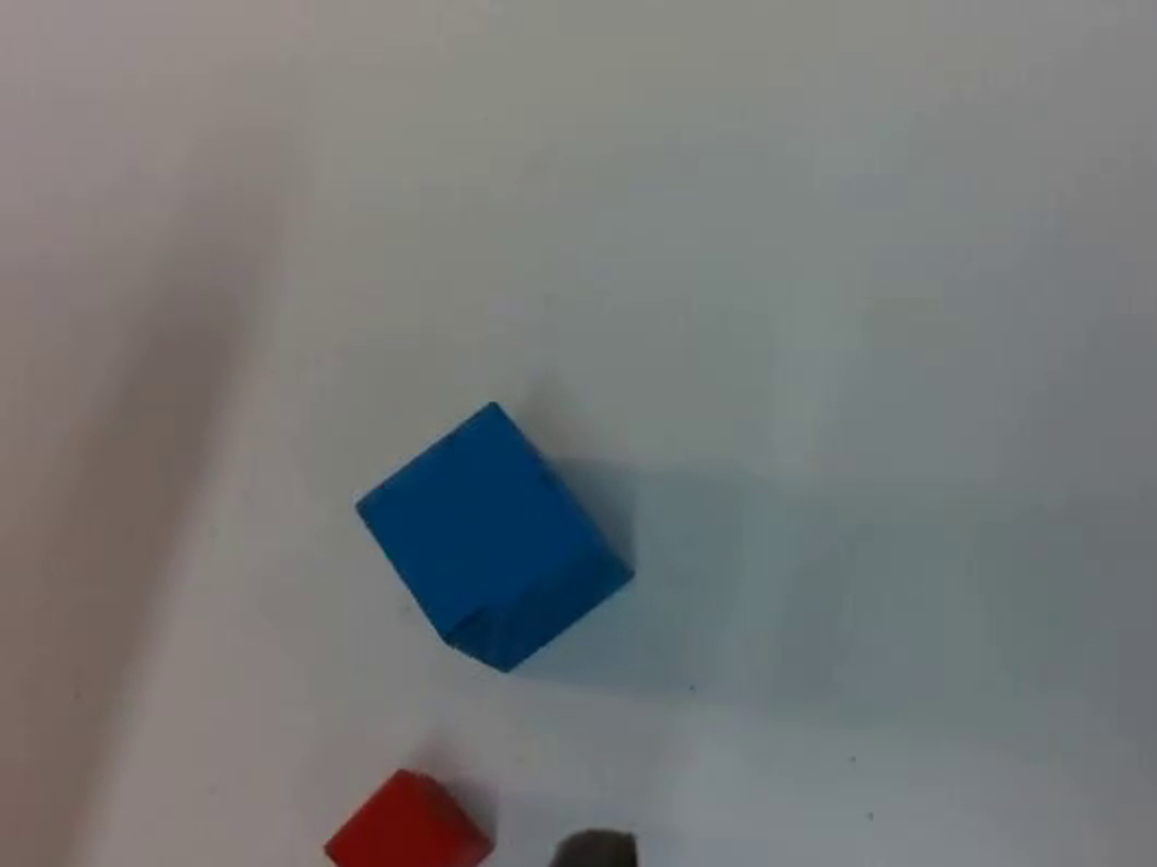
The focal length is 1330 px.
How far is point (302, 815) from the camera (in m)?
0.40
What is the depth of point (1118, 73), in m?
0.42
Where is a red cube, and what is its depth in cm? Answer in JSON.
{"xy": [409, 846], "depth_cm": 36.3}
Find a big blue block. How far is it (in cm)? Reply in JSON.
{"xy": [496, 551], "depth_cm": 35.4}
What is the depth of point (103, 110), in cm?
49.1
